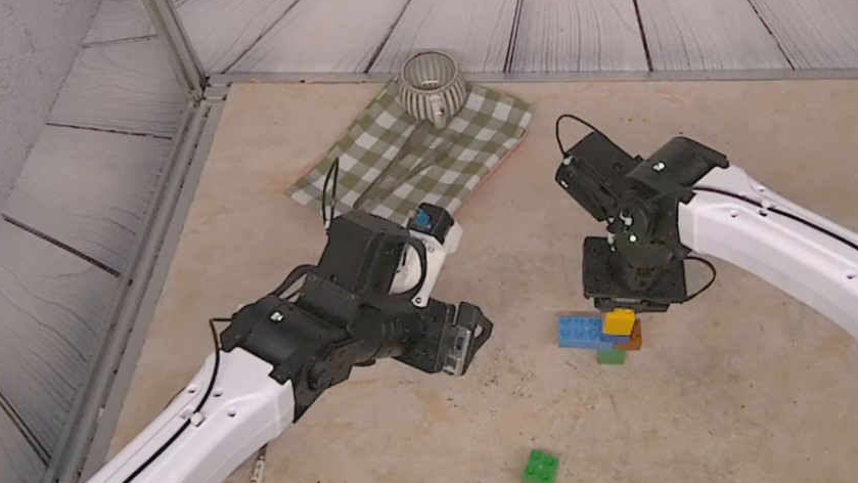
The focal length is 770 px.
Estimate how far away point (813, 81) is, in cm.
124.1
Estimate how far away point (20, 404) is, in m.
0.843
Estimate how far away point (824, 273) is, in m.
0.528
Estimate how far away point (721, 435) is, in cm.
87.1
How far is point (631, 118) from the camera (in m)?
1.185
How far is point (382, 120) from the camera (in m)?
1.168
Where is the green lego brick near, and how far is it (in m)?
(540, 472), 0.812 m
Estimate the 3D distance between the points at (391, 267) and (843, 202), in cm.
70.7
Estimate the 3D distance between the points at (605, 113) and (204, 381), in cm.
79.3
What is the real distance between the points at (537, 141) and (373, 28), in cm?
31.5
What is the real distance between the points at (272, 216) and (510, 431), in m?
0.442
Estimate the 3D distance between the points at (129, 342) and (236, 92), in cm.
42.1
